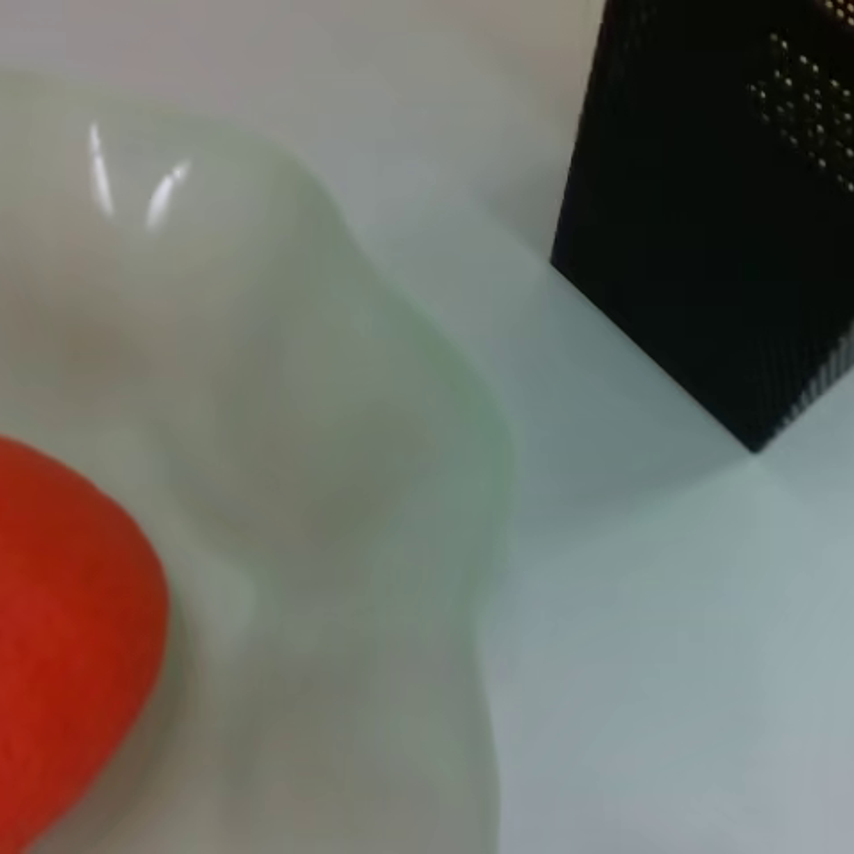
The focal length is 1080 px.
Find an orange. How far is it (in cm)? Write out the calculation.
Position in the image: (34, 676)
Edge pixels: (60, 465), (60, 817)
Size in pixels = 817 - 465 = 352 px
Actual size ≈ 5.8 cm
Depth = focal length · actual size / size in pixels = 1080 · 5.8 / 352 = 17.8 cm
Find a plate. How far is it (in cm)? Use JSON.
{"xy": [404, 536], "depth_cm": 23.0}
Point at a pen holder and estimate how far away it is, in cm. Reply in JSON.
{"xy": [790, 212], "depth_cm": 19.4}
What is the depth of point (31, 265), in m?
0.24
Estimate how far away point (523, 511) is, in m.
0.24
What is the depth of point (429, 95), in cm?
28.8
